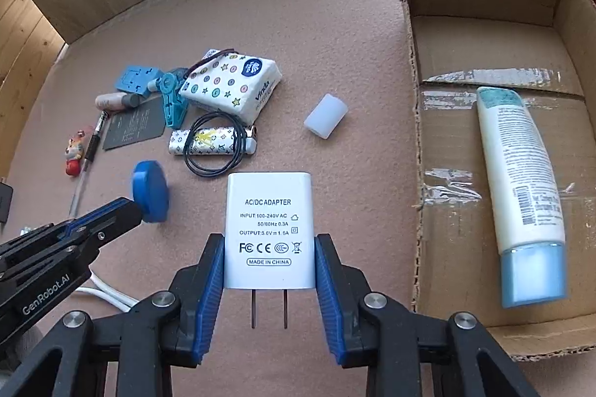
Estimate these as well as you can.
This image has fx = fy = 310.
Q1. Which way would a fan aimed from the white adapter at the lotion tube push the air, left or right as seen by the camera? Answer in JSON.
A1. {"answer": "right"}

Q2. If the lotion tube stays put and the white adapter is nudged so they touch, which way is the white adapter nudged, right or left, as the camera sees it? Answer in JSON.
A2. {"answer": "right"}

